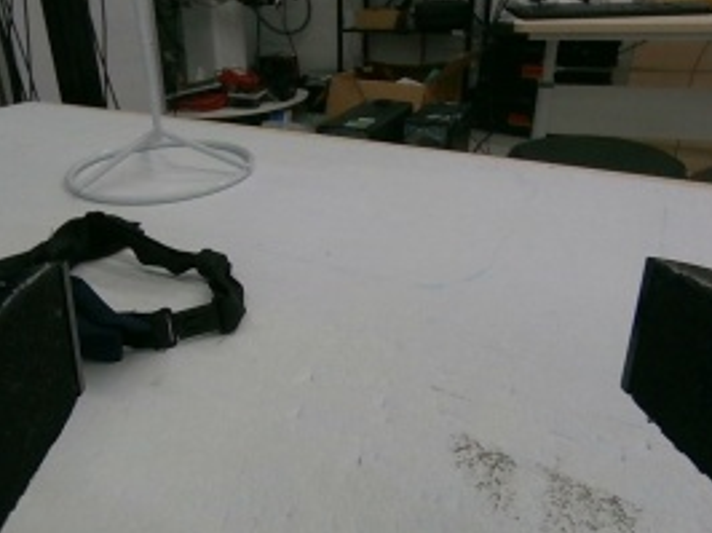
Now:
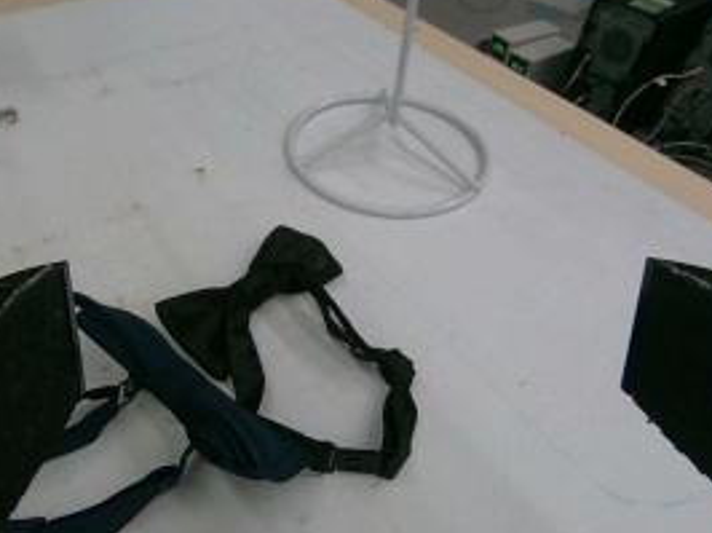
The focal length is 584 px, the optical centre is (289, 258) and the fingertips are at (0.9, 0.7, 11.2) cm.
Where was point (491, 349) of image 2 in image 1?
[293, 243]
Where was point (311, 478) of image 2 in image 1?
[156, 355]
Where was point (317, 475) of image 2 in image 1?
[161, 352]
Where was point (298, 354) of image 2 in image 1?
[116, 289]
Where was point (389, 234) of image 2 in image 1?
[180, 209]
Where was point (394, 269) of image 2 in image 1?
[192, 225]
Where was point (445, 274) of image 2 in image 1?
[238, 217]
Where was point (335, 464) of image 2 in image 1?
[176, 333]
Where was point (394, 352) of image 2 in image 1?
[206, 251]
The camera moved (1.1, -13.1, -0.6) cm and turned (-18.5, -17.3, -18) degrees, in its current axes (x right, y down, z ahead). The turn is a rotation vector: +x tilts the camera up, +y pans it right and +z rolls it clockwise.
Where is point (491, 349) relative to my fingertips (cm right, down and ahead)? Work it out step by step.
Match in image 1: (293, 243)
Lens distortion: small
Corrected for the turn = (293, 243) rotated by (18.5, 17.3, 18) degrees = (517, 74)
Disparity in y = 74 - 349 = -275 px
Pixels from centre = 74 - 258 = -184 px
Depth = (focal length · move down - pixels from centre · move ahead) / disparity = (584 · (-13.1) - (-184) · (-0.6)) / (-275) = (-7650.4 - 110.4) / (-275) = -7760.8 / (-275) = 28.2 cm
Right of the camera = (x - centre x) · depth / focal length = (491 - 289) · 28.2 / 584 = 9.8 cm
Down from the camera = (y - centre y) · depth / focal length = (349 - 258) · 28.2 / 584 = 4.4 cm
Offset = (right, down, depth) - fingertips = (9.8, 4.4, 28.2) - (0.9, 0.7, 11.2) = (8.9, 3.7, 17.0) cm
Between the fingers? no
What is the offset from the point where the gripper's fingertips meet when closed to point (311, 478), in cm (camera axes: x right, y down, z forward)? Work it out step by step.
Match in image 1: (156, 355)
Lens distortion: small
Corrected for the turn = (156, 355) rotated by (18.5, 17.3, 18) degrees = (340, 149)
Disparity in y = 149 - 478 = -329 px
Pixels from centre = 149 - 258 = -109 px
Depth = (focal length · move down - pixels from centre · move ahead) / disparity = (584 · (-13.1) - (-109) · (-0.6)) / (-329) = (-7650.4 - 65.4) / (-329) = -7715.8 / (-329) = 23.5 cm
Right of the camera = (x - centre x) · depth / focal length = (311 - 289) · 23.5 / 584 = 0.9 cm
Down from the camera = (y - centre y) · depth / focal length = (478 - 258) · 23.5 / 584 = 8.9 cm
Offset = (right, down, depth) - fingertips = (0.9, 8.9, 23.5) - (0.9, 0.7, 11.2) = (0.0, 8.2, 12.3) cm
Between the fingers? no
